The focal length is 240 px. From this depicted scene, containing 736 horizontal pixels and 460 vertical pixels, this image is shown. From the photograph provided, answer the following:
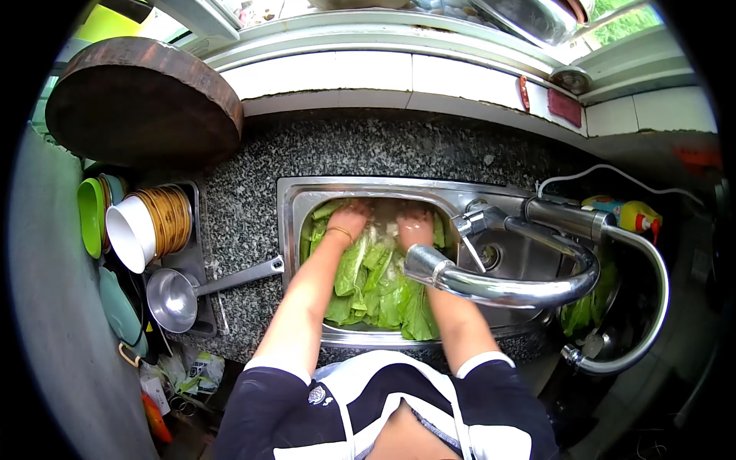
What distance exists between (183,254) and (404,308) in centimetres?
58.9

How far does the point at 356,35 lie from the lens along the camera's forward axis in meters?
0.230

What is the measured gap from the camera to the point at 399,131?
1.311ft

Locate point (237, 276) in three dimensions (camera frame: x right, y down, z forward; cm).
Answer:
(-27.0, 7.5, 41.6)

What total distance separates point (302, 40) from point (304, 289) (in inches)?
14.58

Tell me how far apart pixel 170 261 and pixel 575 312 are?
1.059 meters

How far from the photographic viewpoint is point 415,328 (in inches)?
19.48

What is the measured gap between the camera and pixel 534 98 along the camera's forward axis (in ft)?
0.803

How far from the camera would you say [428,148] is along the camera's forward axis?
1.339ft

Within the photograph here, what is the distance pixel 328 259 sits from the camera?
0.439 metres

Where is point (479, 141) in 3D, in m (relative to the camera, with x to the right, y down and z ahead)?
(0.210, -0.192, 0.402)

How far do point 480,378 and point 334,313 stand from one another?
34.8cm

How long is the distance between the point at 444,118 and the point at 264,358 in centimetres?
45.5

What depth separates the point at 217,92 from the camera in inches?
7.45

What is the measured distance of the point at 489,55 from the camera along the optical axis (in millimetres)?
226

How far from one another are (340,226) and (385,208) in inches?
4.70

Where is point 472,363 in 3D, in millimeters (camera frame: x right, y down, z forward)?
(142, 175, 279)

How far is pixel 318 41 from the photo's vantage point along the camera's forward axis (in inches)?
9.19
